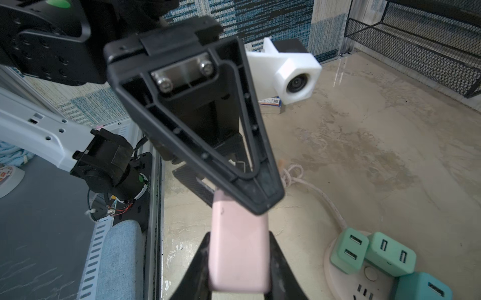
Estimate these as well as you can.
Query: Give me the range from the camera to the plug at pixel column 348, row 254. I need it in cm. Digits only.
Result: 19.8
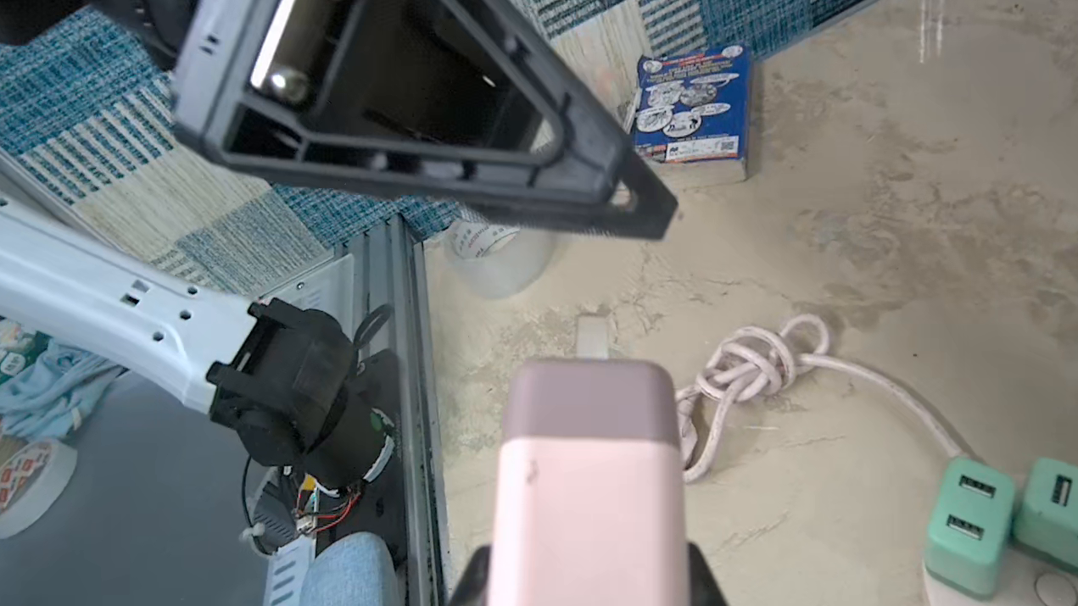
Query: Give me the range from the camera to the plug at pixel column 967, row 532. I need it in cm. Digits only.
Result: 23.5
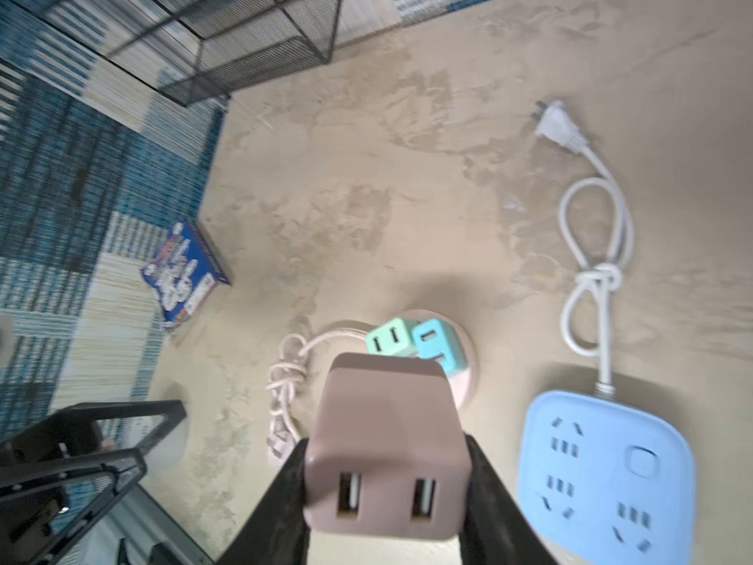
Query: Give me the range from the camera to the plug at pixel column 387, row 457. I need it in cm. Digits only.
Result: 7.4
